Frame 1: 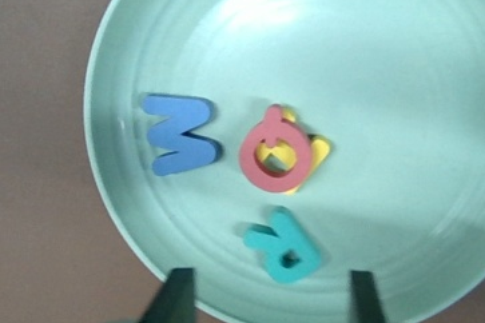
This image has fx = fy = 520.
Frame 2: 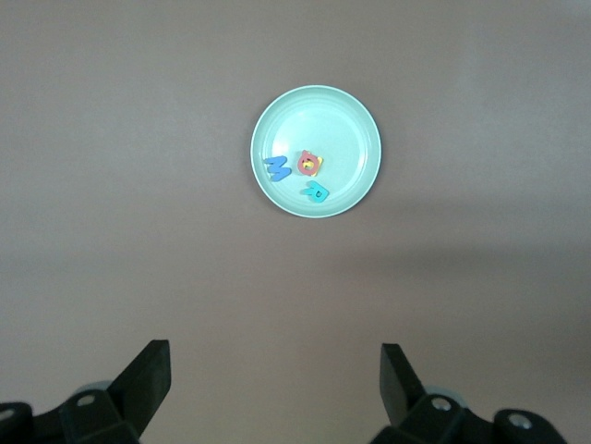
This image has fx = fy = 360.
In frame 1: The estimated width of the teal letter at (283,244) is 2.6 centimetres.
